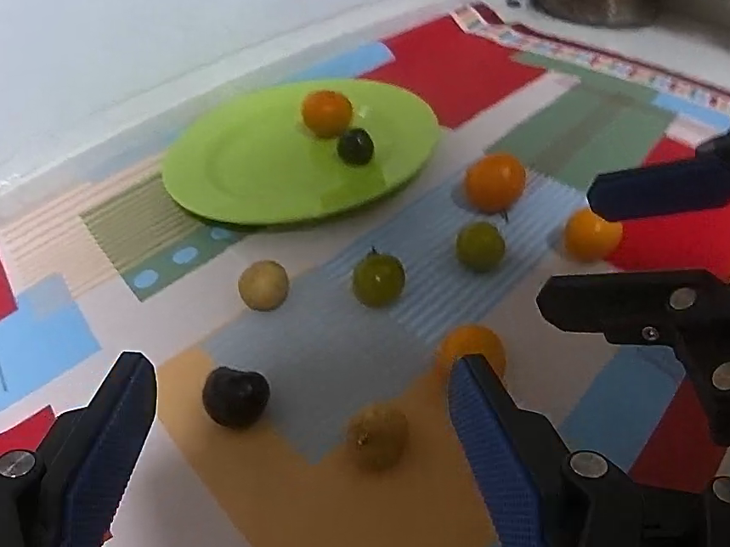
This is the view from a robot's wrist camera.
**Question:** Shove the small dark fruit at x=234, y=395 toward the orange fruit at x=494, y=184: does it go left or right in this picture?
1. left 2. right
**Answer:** 2

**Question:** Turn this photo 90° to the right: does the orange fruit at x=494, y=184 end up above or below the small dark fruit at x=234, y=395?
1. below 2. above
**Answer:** 1

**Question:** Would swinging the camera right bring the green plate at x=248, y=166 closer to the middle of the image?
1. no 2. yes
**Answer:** 1

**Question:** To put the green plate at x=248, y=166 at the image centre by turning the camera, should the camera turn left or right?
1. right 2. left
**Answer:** 2

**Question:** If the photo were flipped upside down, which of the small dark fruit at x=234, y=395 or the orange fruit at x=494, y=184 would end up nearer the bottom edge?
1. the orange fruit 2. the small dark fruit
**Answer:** 1

